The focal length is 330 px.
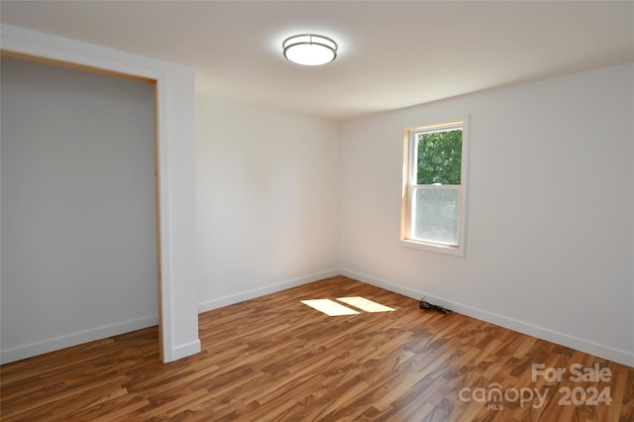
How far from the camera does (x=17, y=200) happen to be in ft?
8.89

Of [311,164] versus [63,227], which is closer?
[63,227]

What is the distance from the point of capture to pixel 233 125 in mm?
3938

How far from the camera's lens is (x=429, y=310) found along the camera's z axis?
12.6 feet

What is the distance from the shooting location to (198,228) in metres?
3.75

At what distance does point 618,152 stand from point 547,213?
708mm

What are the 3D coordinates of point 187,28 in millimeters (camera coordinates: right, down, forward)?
(-817, -1156, 2059)

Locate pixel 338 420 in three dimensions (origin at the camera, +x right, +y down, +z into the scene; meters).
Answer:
(0.14, 1.33, 2.07)

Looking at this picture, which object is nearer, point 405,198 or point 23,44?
point 23,44

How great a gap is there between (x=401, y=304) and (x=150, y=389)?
2.81 metres

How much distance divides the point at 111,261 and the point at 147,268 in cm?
34

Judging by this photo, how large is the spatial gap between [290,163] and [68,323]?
119 inches

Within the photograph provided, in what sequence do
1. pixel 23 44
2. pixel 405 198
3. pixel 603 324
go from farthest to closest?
pixel 405 198 > pixel 603 324 > pixel 23 44

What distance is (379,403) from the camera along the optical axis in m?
2.23

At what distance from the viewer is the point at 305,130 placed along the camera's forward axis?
4715 mm

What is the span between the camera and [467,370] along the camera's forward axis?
8.55ft

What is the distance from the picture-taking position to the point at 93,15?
1.91 m

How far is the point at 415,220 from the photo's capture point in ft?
14.2

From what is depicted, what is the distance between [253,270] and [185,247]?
1555 mm

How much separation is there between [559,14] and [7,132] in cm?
400

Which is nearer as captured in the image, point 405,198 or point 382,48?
point 382,48

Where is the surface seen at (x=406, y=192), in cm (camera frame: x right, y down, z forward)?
(119, -24, 434)

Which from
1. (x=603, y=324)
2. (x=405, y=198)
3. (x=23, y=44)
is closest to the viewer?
(x=23, y=44)
